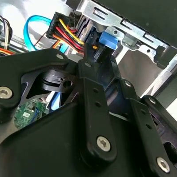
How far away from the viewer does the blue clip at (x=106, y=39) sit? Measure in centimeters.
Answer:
Somewhere near 15.0 centimeters.
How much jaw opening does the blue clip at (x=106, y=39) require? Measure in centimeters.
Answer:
Somewhere near 1.0 centimeters.
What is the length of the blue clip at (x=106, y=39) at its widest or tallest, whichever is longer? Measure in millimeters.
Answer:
I'd put the blue clip at (x=106, y=39) at 16 millimeters.
